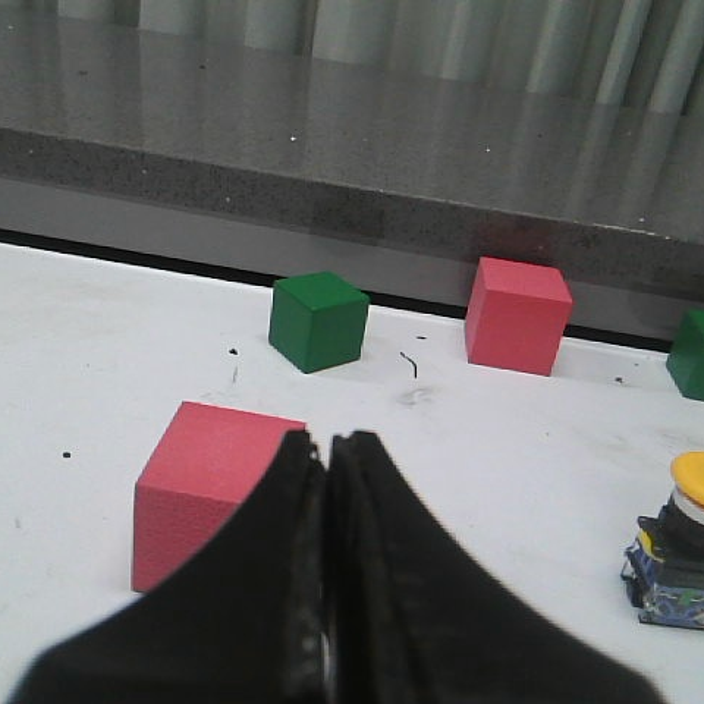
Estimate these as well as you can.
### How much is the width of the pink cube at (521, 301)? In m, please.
0.069 metres

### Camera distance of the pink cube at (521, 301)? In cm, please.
49.3 centimetres

